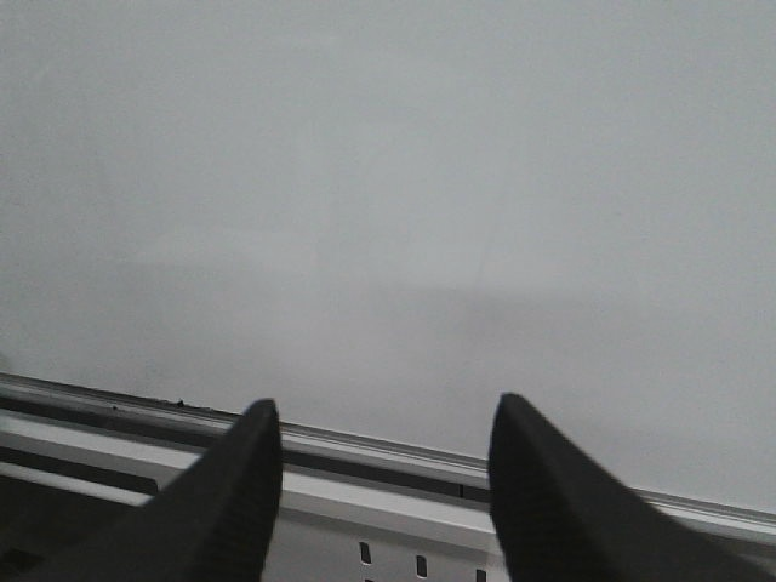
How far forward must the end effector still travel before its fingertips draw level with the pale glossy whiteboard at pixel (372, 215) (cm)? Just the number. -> 15.8
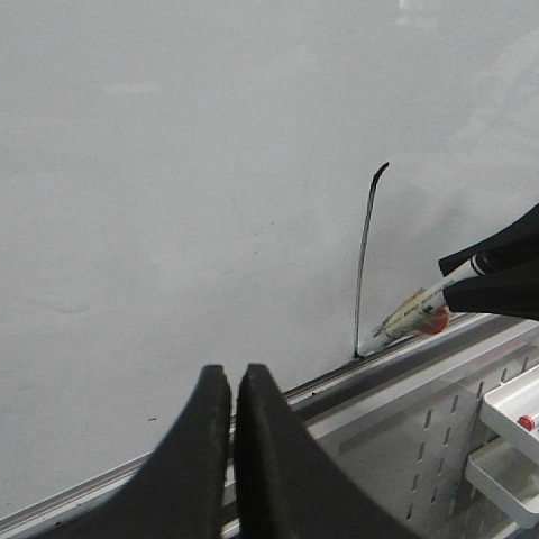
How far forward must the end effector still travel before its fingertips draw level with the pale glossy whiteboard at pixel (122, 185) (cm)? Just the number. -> 16.1
